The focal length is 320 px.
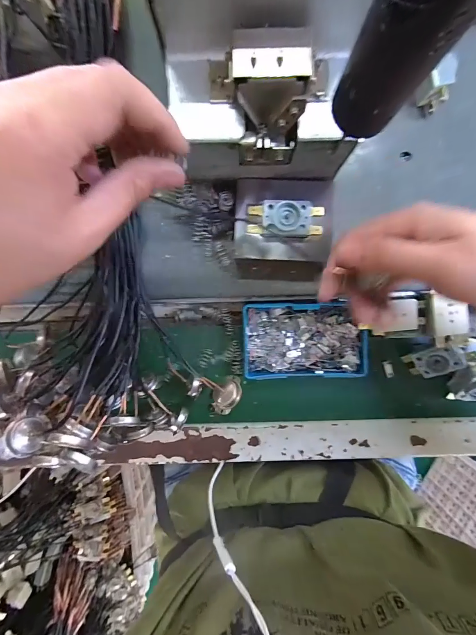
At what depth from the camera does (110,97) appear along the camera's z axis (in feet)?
0.402

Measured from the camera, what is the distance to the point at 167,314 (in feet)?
1.060

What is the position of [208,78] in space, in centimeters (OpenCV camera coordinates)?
(-1.9, -15.3, 20.5)

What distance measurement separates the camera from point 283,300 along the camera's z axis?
300 mm

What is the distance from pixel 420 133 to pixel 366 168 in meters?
0.056

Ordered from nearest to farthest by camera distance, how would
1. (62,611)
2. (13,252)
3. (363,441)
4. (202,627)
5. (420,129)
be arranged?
(13,252)
(202,627)
(420,129)
(363,441)
(62,611)

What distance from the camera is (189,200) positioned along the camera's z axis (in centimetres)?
27.4

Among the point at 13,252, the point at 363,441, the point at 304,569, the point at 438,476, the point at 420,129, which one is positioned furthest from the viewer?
the point at 438,476

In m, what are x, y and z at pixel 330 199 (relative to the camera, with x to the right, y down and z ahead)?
(0.076, -0.098, 0.264)

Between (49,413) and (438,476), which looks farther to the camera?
(438,476)

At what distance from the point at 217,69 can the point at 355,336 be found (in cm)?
23.9

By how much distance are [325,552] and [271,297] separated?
0.216 m

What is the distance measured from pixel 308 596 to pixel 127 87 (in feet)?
1.047

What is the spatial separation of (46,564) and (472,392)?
2.562ft

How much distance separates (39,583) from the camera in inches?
23.68

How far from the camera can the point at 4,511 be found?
0.620m

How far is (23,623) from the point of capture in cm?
57.6

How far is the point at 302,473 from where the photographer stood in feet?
1.101

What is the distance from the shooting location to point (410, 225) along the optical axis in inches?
7.38

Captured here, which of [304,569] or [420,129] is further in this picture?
[420,129]

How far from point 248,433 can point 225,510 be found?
3.21 inches

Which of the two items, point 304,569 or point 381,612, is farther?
point 304,569

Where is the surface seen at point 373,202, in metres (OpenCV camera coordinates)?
(0.122, -0.103, 0.287)
